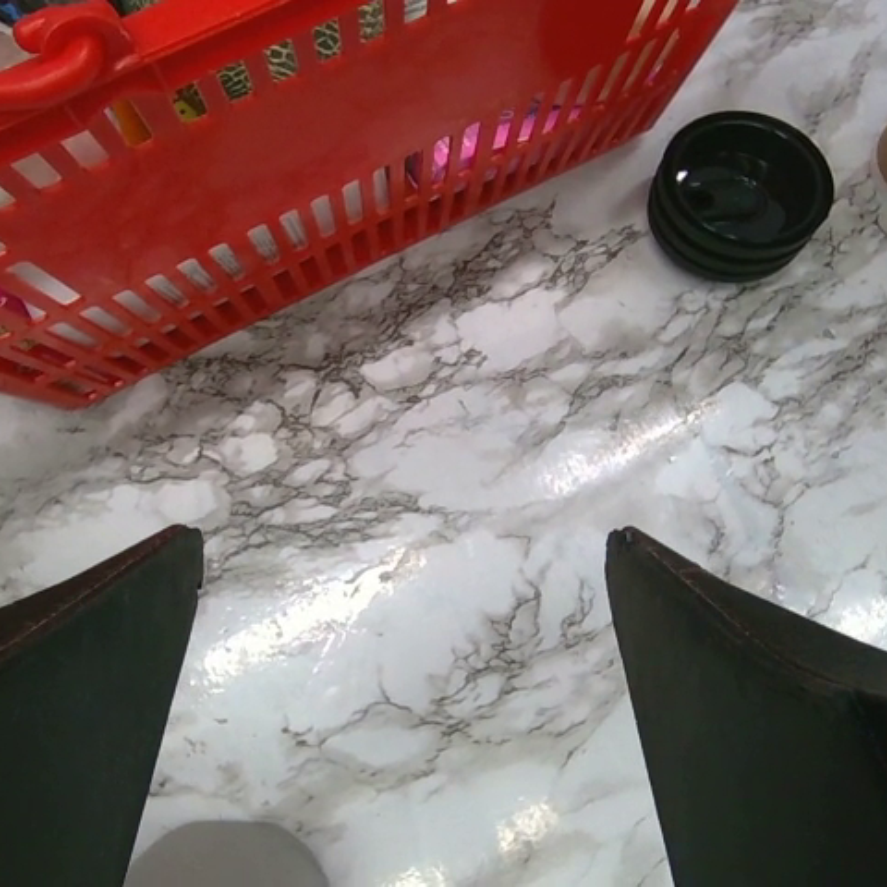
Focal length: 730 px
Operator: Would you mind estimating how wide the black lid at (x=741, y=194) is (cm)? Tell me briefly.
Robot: 8.6 centimetres, roughly.
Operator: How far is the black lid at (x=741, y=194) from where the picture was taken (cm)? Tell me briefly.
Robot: Close to 39.4 centimetres.
